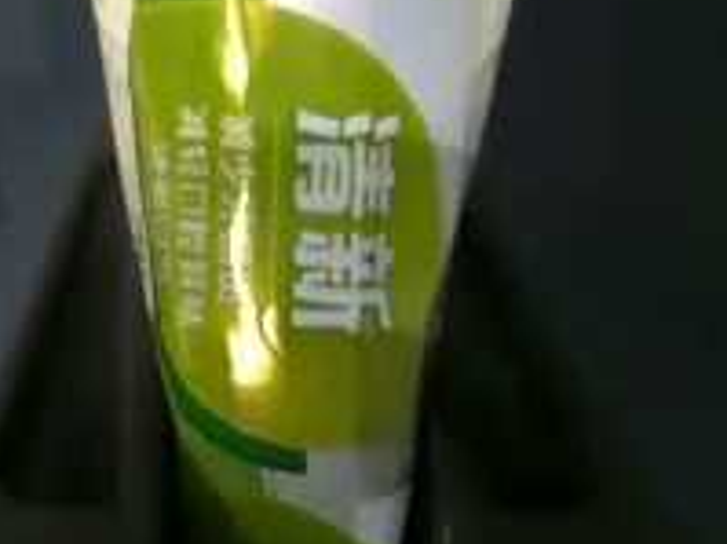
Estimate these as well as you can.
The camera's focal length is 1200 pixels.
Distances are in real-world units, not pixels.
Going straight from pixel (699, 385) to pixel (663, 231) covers 40 mm.
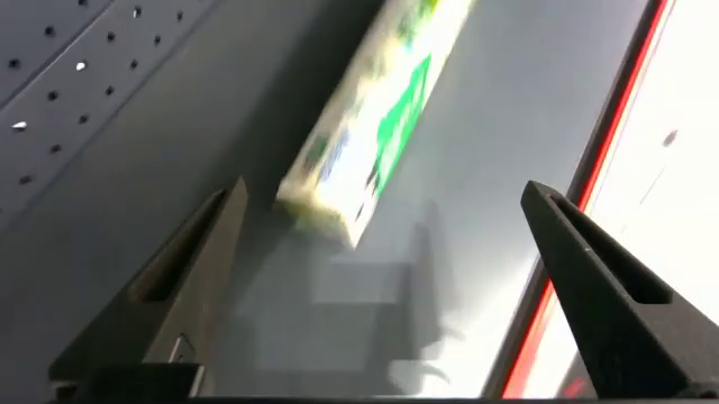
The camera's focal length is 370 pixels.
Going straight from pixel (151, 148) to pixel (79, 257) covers 84 mm.
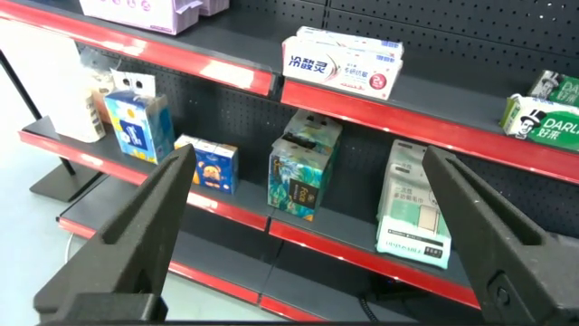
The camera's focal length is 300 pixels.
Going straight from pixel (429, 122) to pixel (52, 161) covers 1965 mm.
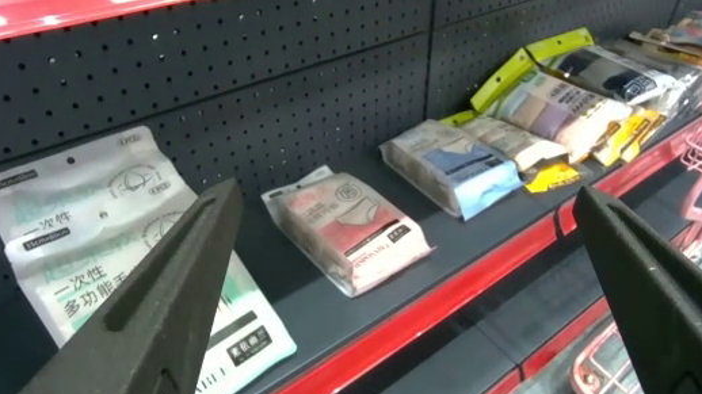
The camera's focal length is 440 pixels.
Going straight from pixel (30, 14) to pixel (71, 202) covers 398 mm.
